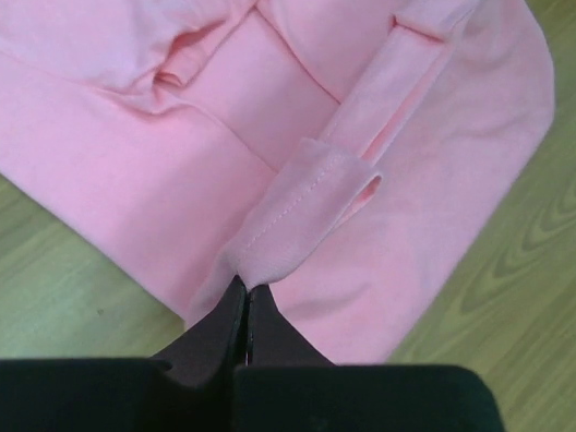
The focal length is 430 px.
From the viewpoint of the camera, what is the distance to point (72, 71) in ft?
0.735

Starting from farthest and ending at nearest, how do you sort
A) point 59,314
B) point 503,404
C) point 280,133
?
point 503,404 > point 280,133 > point 59,314

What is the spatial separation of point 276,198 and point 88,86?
146mm

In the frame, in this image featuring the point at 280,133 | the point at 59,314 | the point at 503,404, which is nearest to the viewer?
the point at 59,314

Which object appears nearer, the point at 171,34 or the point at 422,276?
the point at 171,34

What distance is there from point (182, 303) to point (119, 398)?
0.204 meters

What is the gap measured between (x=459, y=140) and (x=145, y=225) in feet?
0.654

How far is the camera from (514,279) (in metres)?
0.291

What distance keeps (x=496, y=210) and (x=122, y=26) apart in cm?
25.8

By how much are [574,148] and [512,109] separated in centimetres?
6.7

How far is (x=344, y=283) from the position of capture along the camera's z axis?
0.809 ft

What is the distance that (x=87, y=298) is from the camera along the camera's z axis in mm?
217

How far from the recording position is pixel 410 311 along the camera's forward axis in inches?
10.19

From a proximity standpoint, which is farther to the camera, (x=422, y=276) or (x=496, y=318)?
(x=496, y=318)

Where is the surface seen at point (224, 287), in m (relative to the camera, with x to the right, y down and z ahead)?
(-0.023, 0.025, 0.149)

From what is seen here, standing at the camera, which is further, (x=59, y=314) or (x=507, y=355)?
(x=507, y=355)

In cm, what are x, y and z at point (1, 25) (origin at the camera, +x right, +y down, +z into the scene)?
(-15.0, -9.9, 21.8)

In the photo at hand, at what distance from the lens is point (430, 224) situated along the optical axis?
26.8 centimetres

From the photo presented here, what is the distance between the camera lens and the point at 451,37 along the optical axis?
0.176 meters

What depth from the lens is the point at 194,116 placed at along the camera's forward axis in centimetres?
23.9

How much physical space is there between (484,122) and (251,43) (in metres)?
0.157

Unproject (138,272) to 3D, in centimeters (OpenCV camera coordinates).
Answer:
(-8.0, 3.0, 22.3)

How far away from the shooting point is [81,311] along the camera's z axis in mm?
216
